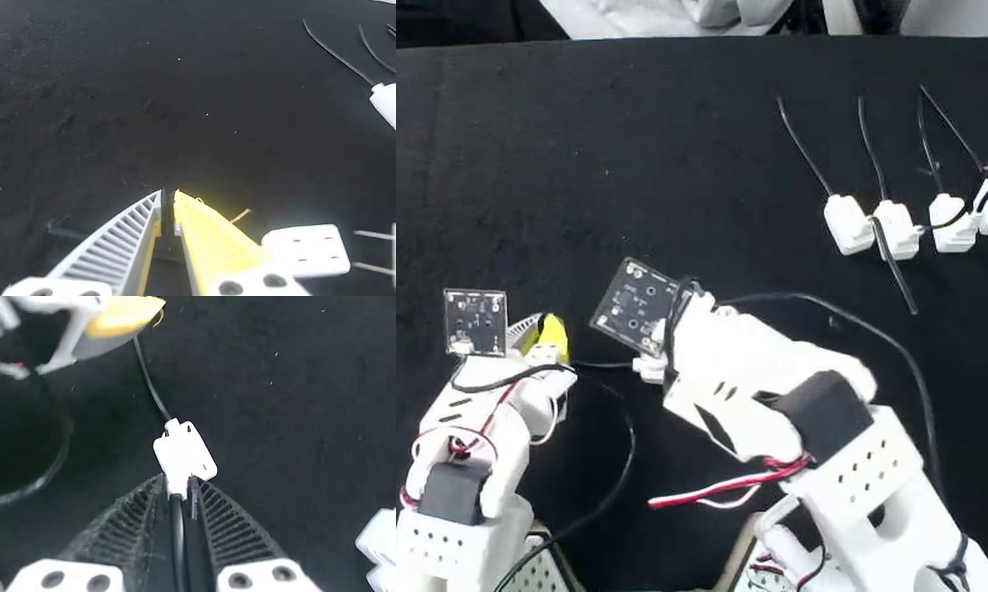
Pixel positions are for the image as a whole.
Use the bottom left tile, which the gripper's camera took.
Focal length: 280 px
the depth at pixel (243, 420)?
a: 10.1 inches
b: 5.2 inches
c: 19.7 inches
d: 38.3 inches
a: 10.1 inches

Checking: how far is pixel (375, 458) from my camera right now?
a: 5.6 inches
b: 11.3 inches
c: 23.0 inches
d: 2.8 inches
b: 11.3 inches

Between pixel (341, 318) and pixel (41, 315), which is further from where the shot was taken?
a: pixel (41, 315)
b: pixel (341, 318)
b: pixel (341, 318)

